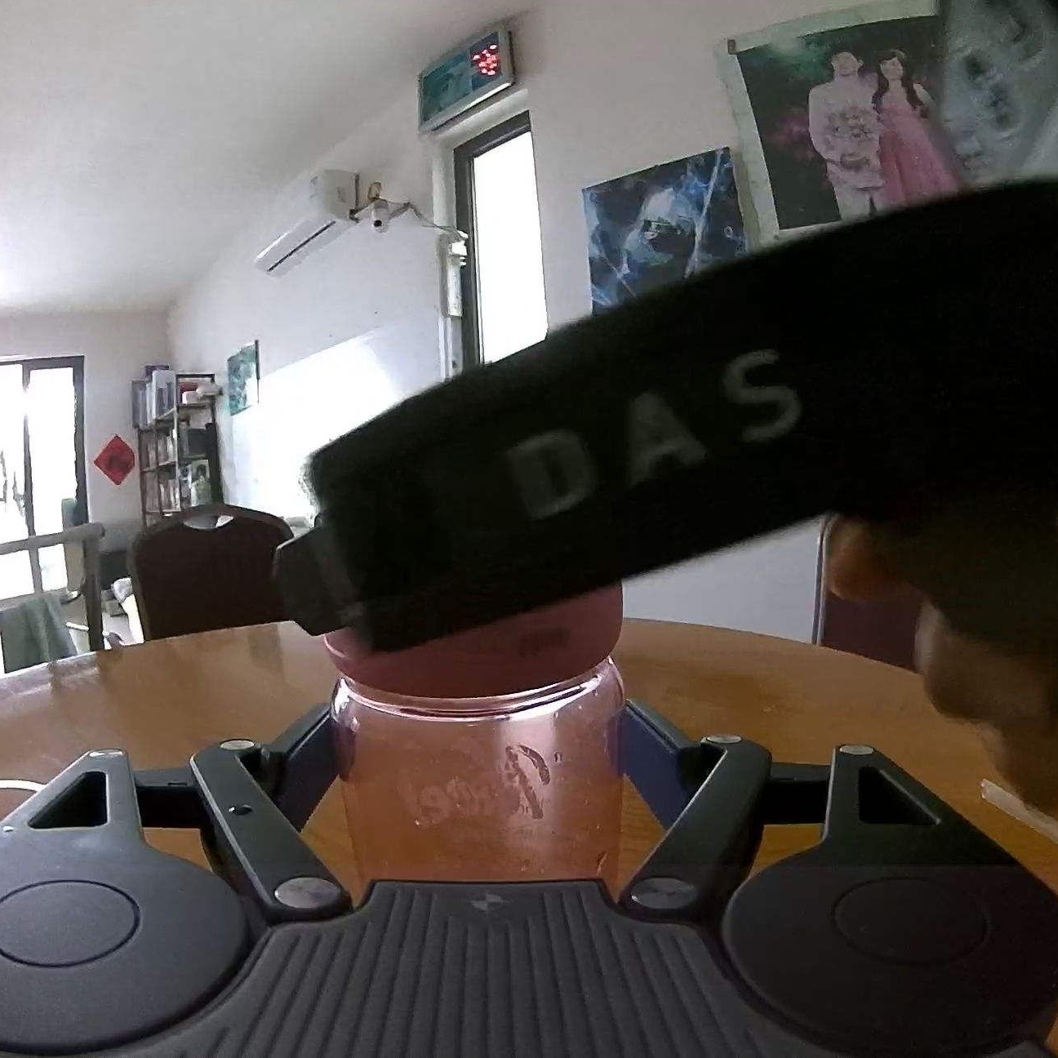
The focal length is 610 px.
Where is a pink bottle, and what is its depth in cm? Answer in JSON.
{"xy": [477, 743], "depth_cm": 11.8}
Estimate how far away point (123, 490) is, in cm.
419.8
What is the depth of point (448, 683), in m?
0.114
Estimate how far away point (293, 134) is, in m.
2.174
